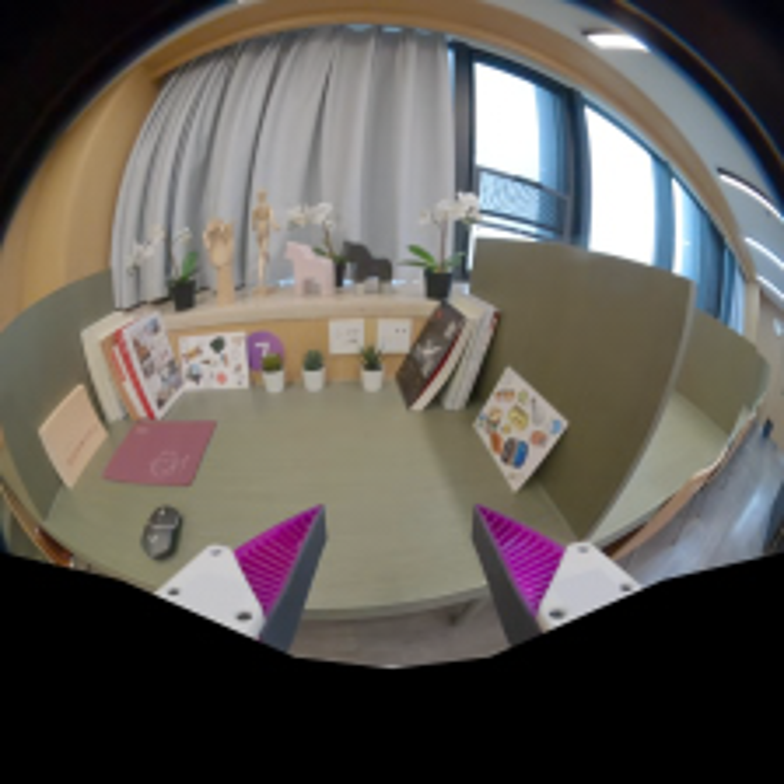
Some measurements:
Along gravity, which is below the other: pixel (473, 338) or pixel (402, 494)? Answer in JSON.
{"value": "pixel (402, 494)"}
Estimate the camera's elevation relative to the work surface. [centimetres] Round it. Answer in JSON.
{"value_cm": 37}
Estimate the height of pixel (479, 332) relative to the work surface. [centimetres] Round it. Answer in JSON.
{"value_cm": 19}
